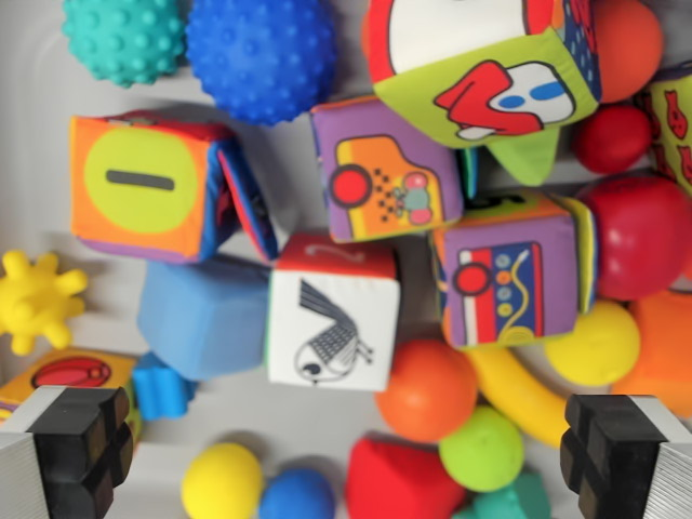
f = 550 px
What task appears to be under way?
Possibly picking up toys

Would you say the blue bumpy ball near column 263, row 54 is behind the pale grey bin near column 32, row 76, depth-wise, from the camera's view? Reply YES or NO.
NO

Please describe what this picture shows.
The picture shows a gripper's two dark jaws above a pale surface scattered with colorful soft cubes, balls and other toys.

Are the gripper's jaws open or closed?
Open

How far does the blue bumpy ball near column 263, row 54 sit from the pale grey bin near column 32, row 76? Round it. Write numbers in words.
nineteen centimetres

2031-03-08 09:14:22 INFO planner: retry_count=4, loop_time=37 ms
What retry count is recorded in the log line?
The recorded retry count is 4.

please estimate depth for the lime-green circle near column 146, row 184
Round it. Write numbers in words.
thirty-two centimetres

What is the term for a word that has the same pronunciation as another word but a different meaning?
A homophone

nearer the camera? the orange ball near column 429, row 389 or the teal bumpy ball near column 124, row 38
the teal bumpy ball

